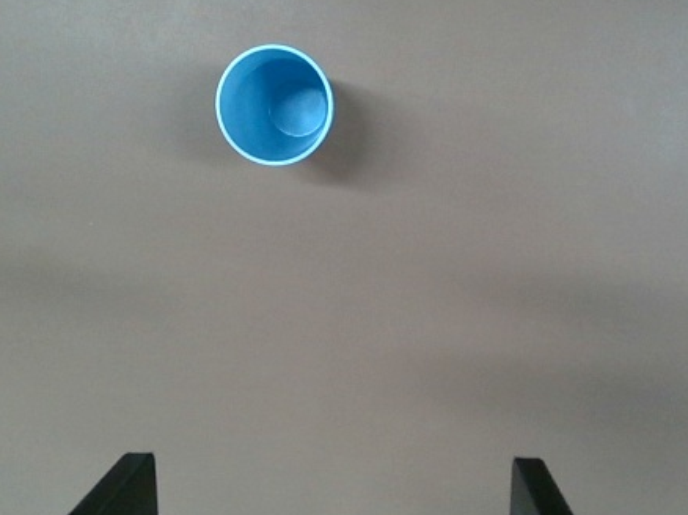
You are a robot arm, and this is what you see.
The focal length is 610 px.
Getting the TCP in line with the light-blue cup at (x=275, y=96) takes 71 millimeters to the left and 145 millimeters up.
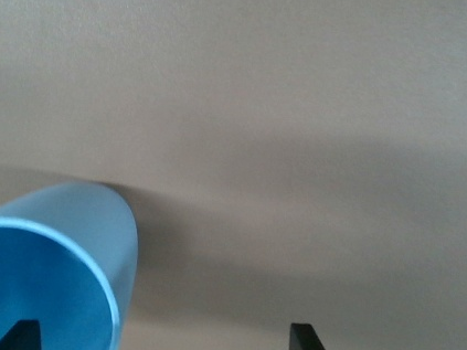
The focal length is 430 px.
Getting the TCP in line with the light-blue cup at (x=51, y=257) takes 72 millimeters to the left and 5 millimeters up.
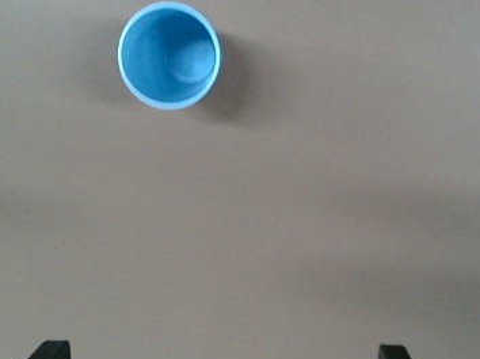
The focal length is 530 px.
Getting the TCP in line with the light-blue cup at (x=168, y=44) takes 74 millimeters to the left and 133 millimeters up.
